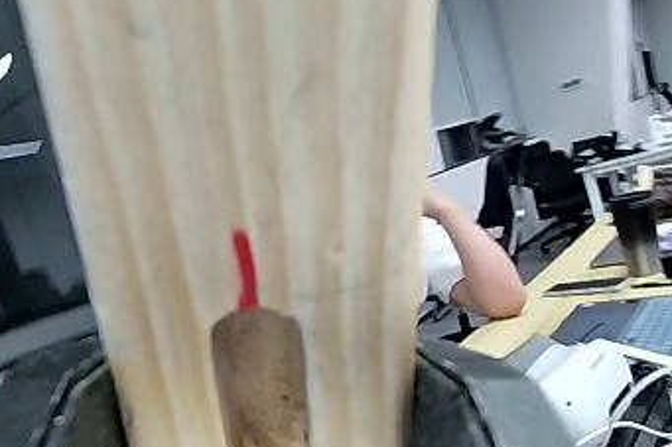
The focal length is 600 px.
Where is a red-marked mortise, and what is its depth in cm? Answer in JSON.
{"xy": [261, 410], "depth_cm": 8.2}
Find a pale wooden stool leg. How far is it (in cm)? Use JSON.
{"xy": [229, 95], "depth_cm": 6.5}
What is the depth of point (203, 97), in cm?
6.6
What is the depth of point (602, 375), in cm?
60.2
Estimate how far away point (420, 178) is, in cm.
7.0
